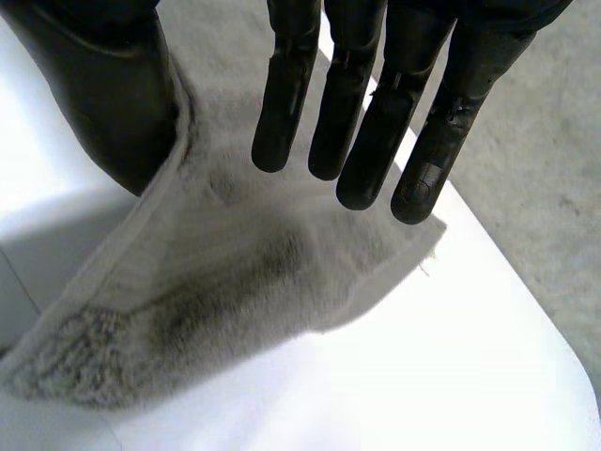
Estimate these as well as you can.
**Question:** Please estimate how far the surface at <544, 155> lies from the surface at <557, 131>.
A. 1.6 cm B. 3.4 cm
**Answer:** B

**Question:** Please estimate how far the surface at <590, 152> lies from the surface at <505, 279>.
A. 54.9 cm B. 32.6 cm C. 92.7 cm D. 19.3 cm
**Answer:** D

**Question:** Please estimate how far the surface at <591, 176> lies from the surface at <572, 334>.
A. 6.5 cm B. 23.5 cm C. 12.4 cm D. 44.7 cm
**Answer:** B

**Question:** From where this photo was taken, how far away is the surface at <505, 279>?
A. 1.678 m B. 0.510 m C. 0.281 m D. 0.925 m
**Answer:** B

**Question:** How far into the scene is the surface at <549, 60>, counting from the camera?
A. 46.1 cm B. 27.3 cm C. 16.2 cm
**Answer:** A

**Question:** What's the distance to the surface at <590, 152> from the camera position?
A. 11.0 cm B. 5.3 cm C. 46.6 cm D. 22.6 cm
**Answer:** C

